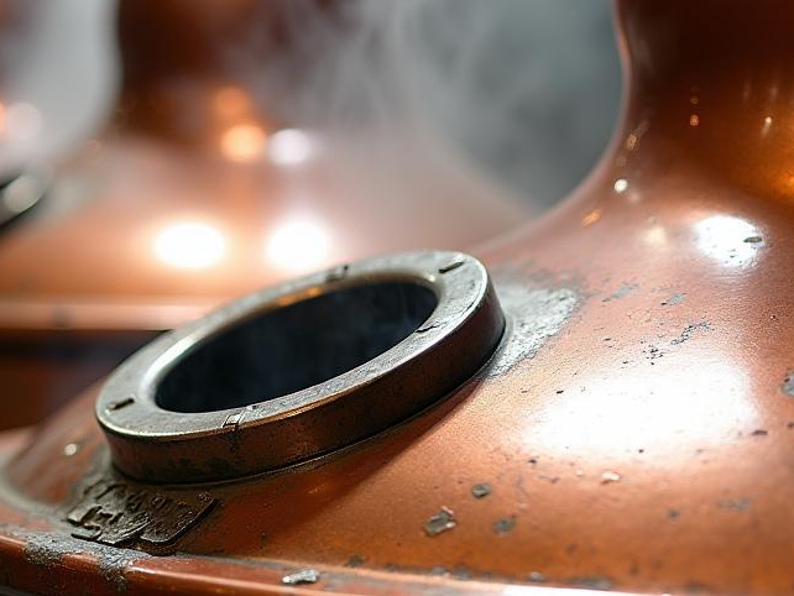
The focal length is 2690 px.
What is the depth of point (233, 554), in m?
2.794
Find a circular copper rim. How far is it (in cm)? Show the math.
Pixel: (308, 407)
Edges: (110, 445), (497, 308)
Apparent size = sqrt((497 - 110)^2 + (445 - 308)^2) = 411 px
Actual size ≈ 44.5 cm
Distance from the camera = focal length * actual size / apparent size = 2690 * 44.5 / 411 = 291.3 cm
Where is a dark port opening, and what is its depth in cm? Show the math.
Pixel: (296, 346)
Edges: (156, 400), (434, 296)
Apparent size = sqrt((434 - 156)^2 + (400 - 296)^2) = 297 px
Actual size ≈ 37.7 cm
Distance from the camera = focal length * actual size / apparent size = 2690 * 37.7 / 297 = 341.5 cm
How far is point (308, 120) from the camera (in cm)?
486.7
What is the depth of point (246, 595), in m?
2.654
